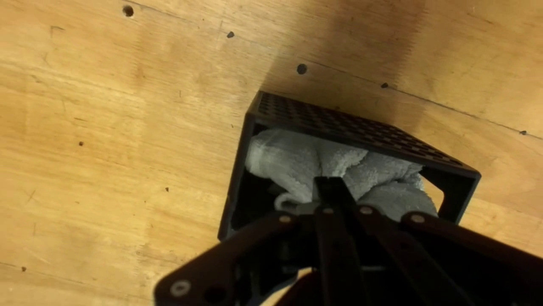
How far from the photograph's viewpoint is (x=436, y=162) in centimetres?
17.3

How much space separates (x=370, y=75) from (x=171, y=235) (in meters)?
0.260

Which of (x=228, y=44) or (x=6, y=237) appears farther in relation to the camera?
(x=6, y=237)

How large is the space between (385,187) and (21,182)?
13.82 inches

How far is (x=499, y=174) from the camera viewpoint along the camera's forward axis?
1.028 feet

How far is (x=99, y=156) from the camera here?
31.0 cm

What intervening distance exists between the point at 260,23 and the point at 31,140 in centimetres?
25.0

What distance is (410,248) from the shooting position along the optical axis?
0.314ft

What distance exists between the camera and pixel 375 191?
19.5 cm

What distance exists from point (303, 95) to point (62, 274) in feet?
1.093

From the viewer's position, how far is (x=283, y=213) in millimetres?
122

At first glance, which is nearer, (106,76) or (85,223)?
(106,76)

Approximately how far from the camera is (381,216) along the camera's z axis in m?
0.124

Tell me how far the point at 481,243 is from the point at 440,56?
0.739ft

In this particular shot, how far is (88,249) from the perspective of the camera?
341 mm

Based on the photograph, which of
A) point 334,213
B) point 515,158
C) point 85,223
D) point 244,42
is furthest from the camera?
point 85,223

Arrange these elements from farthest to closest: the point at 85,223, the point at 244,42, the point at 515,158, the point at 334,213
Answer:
the point at 85,223
the point at 515,158
the point at 244,42
the point at 334,213

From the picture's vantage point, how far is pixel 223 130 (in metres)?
0.302

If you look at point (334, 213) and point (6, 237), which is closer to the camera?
point (334, 213)

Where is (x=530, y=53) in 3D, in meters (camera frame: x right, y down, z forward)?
(0.230, -0.090, 0.278)

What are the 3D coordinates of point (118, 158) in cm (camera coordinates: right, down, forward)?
(-15.3, 0.4, 31.1)

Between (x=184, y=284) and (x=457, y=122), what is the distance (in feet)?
0.982

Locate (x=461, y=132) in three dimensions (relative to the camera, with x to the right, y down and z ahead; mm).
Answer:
(183, -21, 301)
